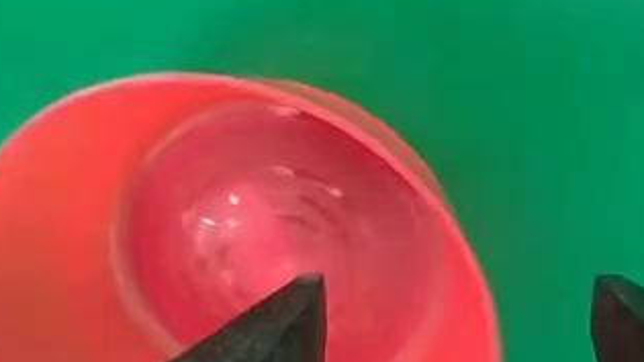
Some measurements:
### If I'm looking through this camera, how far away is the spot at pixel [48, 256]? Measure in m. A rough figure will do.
From where the picture was taken, the spot at pixel [48, 256] is about 0.16 m away.

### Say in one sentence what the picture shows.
The picture shows a close-up view from above of a reddish, bowl-like container on a green surface, with two dark gripper fingertips in the foreground.

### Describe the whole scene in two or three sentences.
A round, shiny container in red and pink tones sits on a plain green surface, seen from above. Two dark, pointed gripper fingers reach in from the bottom of the view, one over the container and the other over the green surface at the right edge.

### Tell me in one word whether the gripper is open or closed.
Open

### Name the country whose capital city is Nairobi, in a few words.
Kenya

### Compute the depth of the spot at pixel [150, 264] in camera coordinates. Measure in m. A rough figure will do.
In this image, the depth of the spot at pixel [150, 264] is roughly 0.18 m.

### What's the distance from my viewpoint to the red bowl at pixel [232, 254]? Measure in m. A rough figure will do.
Looking through the camera, the red bowl at pixel [232, 254] is about 0.18 m away.

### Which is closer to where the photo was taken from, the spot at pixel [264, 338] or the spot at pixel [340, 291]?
When the spot at pixel [264, 338] and the spot at pixel [340, 291] are compared by distance to the camera, the closer is the spot at pixel [264, 338].

